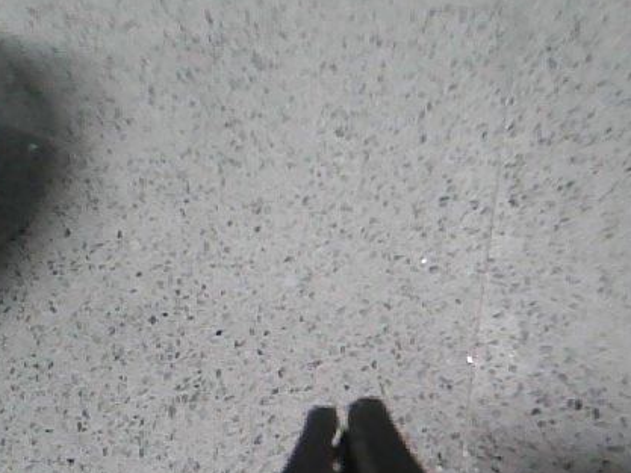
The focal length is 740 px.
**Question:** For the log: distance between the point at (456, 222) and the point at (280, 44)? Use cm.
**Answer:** 9.9

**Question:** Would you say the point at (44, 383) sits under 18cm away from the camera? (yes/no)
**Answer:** no

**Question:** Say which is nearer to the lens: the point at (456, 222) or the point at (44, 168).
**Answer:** point at (456, 222)

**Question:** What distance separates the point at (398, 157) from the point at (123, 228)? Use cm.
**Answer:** 9.8

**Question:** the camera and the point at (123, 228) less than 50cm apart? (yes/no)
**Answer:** yes

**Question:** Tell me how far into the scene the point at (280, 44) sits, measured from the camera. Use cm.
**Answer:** 28.0

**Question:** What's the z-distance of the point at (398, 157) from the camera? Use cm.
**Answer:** 24.8

